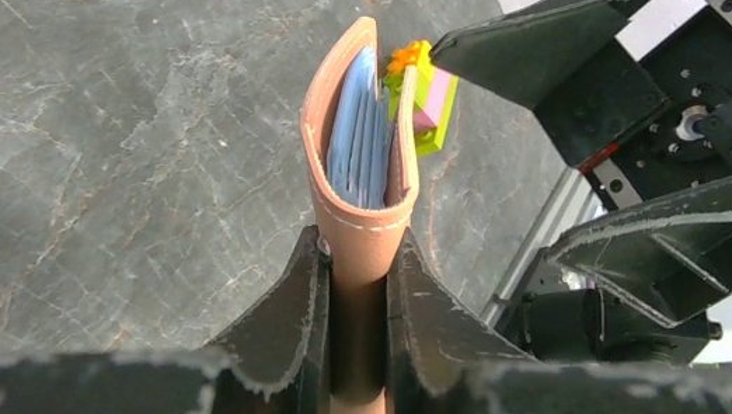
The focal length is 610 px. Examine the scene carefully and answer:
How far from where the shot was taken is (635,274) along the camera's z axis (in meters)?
0.21

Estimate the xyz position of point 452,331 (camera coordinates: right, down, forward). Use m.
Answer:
(0.012, 0.017, 0.084)

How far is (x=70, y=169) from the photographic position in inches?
10.70

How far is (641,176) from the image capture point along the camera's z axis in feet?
0.85

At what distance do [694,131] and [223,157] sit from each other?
23.4 cm

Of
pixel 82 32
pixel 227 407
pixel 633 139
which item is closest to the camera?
pixel 227 407

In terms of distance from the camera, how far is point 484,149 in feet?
1.90

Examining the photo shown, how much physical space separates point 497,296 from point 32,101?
1.289ft

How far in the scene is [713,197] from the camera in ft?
0.61

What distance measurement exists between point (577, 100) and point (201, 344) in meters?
0.21

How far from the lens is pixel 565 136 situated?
270 millimetres

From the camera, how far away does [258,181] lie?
0.35 meters

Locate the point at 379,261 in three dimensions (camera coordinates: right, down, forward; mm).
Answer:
(2, 10, 110)

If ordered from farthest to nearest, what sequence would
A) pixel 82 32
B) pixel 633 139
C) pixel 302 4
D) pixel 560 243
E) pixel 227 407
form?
pixel 302 4
pixel 82 32
pixel 633 139
pixel 560 243
pixel 227 407

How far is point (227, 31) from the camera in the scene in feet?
1.18

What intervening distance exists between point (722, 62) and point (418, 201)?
0.843 feet

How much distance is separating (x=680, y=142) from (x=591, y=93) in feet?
0.14

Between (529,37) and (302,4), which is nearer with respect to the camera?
(529,37)

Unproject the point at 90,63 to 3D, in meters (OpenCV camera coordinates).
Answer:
(-0.133, -0.069, 0.288)

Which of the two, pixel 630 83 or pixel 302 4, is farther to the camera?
pixel 302 4

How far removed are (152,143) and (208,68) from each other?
63mm

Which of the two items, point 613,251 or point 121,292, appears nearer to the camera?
point 613,251

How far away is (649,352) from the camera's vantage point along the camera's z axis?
44.0 cm
